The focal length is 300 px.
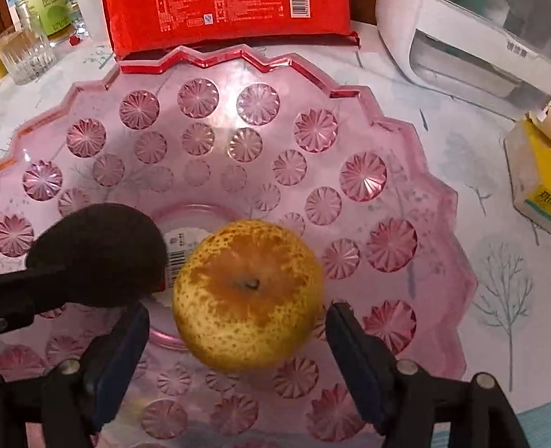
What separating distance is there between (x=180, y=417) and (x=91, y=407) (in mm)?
75

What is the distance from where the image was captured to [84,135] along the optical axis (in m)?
0.17

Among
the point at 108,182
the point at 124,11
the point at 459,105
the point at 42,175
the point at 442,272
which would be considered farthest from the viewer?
the point at 459,105

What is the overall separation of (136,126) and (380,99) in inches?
9.10

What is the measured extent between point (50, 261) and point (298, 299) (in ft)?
0.40

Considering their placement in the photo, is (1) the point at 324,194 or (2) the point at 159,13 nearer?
(1) the point at 324,194

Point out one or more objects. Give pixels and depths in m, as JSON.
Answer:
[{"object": "pear", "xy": [248, 294], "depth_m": 0.110}, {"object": "bowl", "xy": [406, 164], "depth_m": 0.150}, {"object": "avocado", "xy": [100, 255], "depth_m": 0.123}]

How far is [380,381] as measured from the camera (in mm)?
70

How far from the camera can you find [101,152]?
7.02 inches

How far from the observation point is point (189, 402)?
0.412 feet

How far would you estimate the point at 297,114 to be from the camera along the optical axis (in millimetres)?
187

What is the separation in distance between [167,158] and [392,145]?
149 mm

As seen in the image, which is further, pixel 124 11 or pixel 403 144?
pixel 124 11

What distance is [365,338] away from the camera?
3.55 inches

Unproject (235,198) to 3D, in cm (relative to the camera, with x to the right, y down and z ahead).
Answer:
(-2.6, -1.7, 19.8)

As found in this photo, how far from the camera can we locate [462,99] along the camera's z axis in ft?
0.97

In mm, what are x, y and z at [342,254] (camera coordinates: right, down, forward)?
(38, 17, 163)

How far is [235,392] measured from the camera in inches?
5.16
